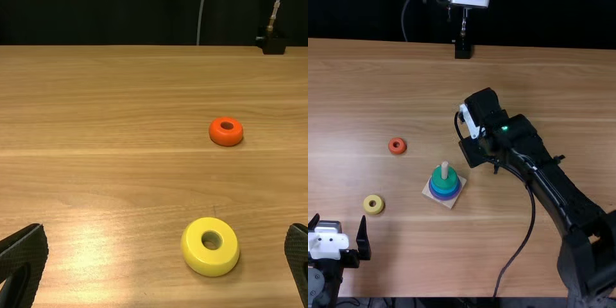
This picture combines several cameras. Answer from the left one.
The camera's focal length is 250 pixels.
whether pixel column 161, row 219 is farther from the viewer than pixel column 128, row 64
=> no
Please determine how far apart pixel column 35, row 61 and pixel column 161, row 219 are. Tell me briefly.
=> About 43.8 centimeters, straight-line.
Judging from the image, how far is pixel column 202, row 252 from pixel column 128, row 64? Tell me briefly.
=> Somewhere around 39.9 centimeters.
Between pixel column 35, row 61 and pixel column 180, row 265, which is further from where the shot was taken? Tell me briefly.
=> Pixel column 35, row 61, it's more distant.
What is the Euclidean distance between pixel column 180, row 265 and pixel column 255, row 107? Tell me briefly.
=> 27.7 centimeters or so.
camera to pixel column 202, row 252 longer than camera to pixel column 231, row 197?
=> no
